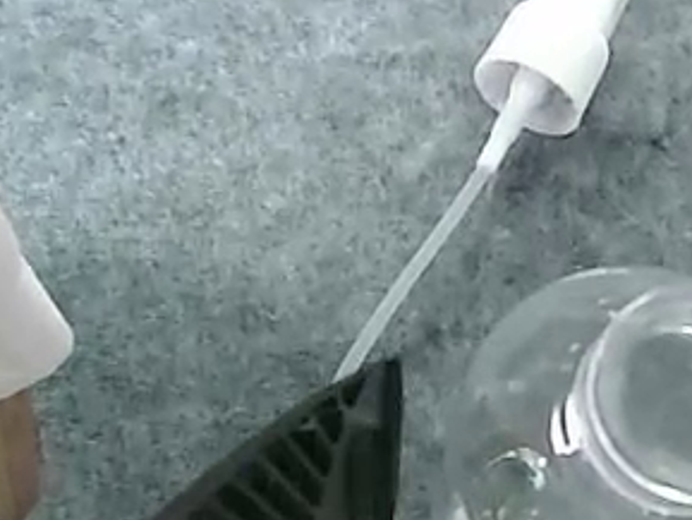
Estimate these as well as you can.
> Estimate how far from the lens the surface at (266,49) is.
~22.1 cm.
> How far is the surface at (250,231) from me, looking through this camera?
~20.9 cm.
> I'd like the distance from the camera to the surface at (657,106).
~21.6 cm.
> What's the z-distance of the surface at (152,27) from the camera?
~22.2 cm.
